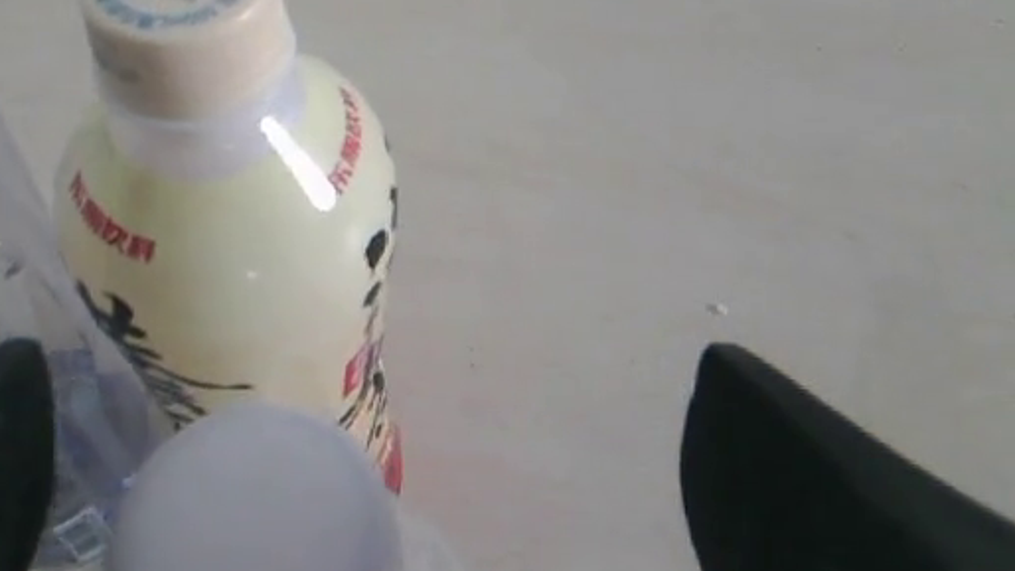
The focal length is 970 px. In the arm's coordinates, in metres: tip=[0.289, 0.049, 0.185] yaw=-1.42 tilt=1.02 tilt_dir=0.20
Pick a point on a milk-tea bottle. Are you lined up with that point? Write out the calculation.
Milk-tea bottle: at (237, 251)
Going straight down, the gripper lands: below the image
Gap right in the image: about -0.024 m
Gap up in the image: about 0.036 m
Image right, in the arm's axes = (cos(yaw), sin(yaw)) = (cos(-1.42), sin(-1.42)) = (0.150, -0.989)
Image up, in the arm's axes = (-sin(yaw), cos(yaw)) = (0.989, 0.150)
Move = gap right * image right + gap up * image up = -0.024 * (0.150, -0.989) + 0.036 * (0.989, 0.150) = (0.032, 0.029) m
Goal = tip + move = (0.289, 0.049) + (0.032, 0.029) = (0.321, 0.078) m
Distance to move = sqrt(0.032^2 + 0.029^2) = 0.043 m
Lined up (within 0.02 m)? 0.043 >= 0.02, so no
